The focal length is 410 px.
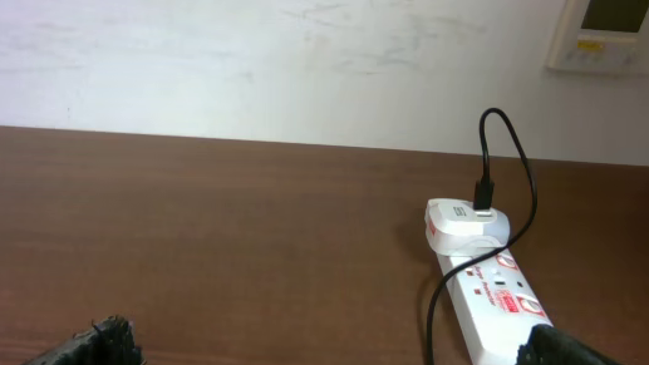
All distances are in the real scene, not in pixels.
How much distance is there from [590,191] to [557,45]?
0.204 m

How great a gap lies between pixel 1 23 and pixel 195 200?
0.373 m

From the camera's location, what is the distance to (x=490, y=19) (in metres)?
0.546

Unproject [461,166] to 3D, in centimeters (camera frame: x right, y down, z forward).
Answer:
(20.0, -2.4, 59.3)

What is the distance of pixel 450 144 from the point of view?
0.627 metres

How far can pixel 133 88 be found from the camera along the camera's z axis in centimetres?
59.0

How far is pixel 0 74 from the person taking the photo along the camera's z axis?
0.580m

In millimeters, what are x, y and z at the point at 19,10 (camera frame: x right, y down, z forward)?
(-399, -225, 542)

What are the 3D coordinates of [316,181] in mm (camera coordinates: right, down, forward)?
(-9, -1, 526)

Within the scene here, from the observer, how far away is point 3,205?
0.435 meters

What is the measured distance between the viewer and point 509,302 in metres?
0.311

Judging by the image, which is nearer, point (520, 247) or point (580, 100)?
point (520, 247)

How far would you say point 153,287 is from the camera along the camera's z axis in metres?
0.340

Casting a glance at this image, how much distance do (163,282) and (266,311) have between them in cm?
9.5

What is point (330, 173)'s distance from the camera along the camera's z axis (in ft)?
1.791

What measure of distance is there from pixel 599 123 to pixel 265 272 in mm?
558

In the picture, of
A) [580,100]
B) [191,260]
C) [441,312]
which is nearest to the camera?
[441,312]

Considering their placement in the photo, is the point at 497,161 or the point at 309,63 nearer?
the point at 309,63

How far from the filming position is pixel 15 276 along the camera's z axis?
34.3 centimetres

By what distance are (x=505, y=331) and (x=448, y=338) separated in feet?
0.143

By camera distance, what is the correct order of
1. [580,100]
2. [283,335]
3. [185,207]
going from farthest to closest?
[580,100], [185,207], [283,335]

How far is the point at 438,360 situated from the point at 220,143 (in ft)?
1.435
